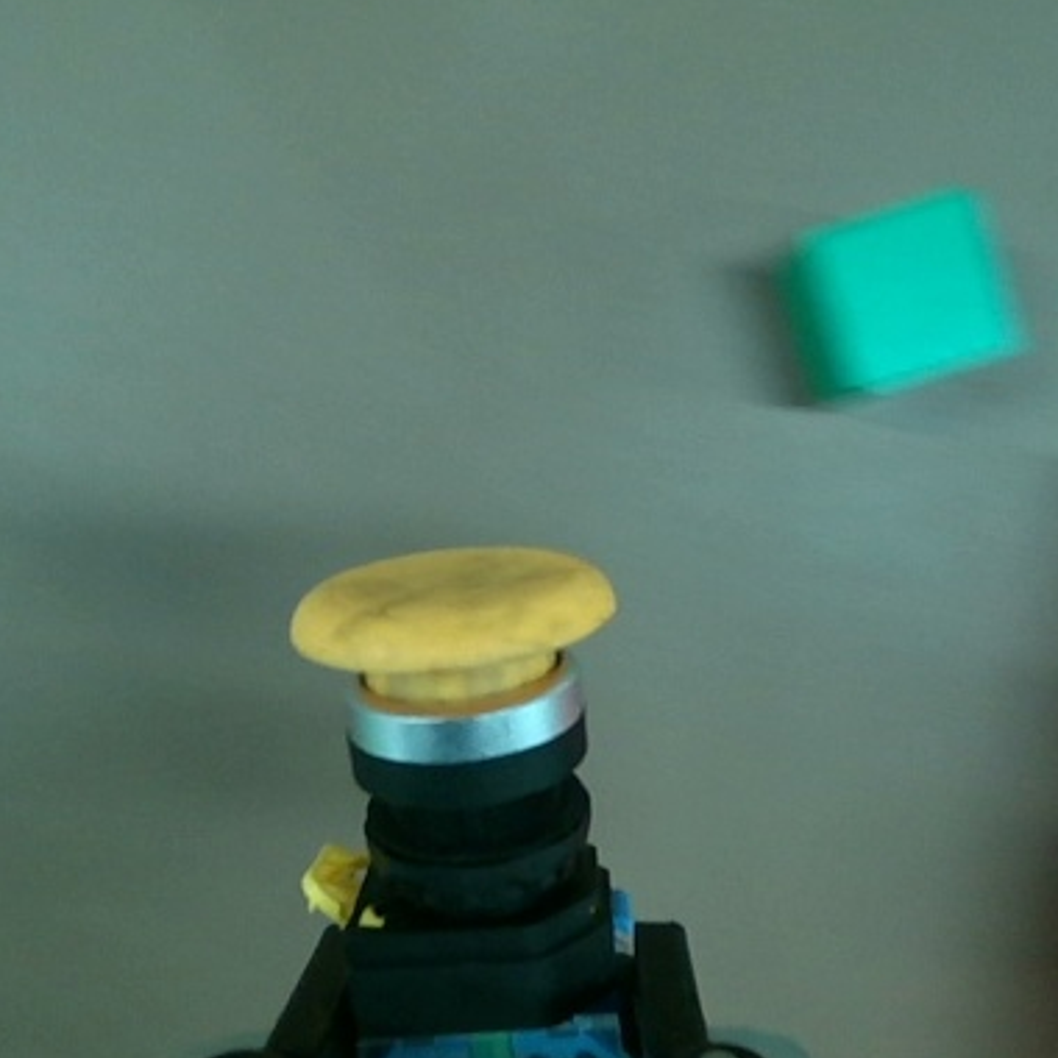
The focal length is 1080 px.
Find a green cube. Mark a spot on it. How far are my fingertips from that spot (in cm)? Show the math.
Where the fingertips would meet: pixel (502, 976), depth ≈ 16.4 cm
Green cube: pixel (897, 299), depth ≈ 31.4 cm
Forward = object depth − fingertip depth = 31.4 − 16.4 = 15.0 cm
Right of the fingertips ≈ 10.5 cm
Down from the fingertips ≈ -14.3 cm
Distance = √(forward² + right² + down²) = √(15.0² + 10.5² + (-14.3)²) = 23.2 cm
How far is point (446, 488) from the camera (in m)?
0.363
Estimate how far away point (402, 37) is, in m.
0.350
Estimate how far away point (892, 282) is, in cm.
31.4
